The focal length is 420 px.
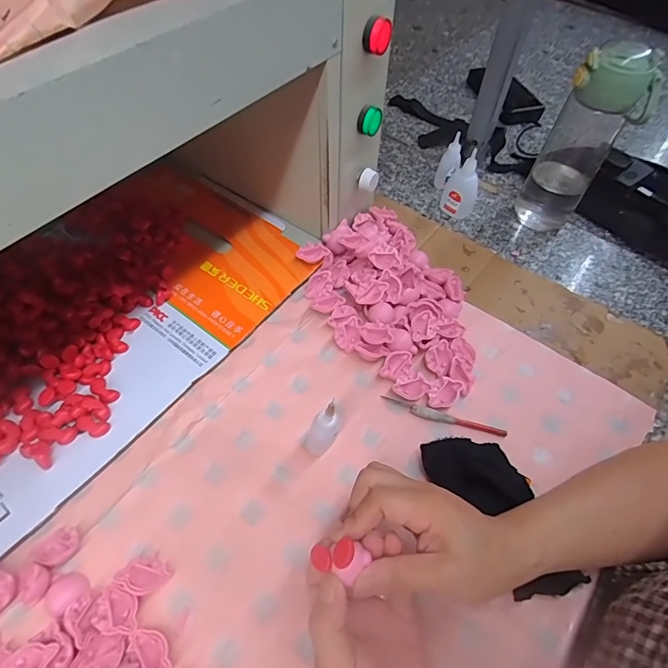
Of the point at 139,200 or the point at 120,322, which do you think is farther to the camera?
the point at 139,200

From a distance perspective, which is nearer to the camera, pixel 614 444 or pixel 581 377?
pixel 614 444

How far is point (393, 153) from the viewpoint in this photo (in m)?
0.642

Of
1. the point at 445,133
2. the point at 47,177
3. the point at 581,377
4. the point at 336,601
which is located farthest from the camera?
the point at 445,133

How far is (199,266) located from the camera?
0.488 m

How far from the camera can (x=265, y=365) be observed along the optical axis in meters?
0.432

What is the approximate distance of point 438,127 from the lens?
679mm

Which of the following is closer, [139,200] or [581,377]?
[581,377]

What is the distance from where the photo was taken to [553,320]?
472 millimetres

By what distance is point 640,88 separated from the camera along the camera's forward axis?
40.4cm

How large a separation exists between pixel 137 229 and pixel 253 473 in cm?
31.5

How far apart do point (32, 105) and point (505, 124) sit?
0.683 m

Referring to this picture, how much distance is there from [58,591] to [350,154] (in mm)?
472

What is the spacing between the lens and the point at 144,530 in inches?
13.49

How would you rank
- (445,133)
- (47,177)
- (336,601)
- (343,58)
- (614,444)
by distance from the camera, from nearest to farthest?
1. (47,177)
2. (336,601)
3. (343,58)
4. (614,444)
5. (445,133)

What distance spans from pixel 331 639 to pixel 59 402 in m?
0.307

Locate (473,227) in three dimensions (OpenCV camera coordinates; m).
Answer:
(0.187, -0.142, 0.561)

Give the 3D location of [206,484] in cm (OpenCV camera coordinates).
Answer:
(-11.0, 13.0, 36.1)

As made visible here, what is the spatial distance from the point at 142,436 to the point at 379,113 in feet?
1.279

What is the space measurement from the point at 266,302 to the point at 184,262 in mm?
115

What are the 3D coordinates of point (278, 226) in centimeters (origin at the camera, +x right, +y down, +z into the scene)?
(-7.0, -13.6, 52.7)

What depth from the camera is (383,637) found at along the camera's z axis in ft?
0.858

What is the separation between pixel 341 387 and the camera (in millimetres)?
418
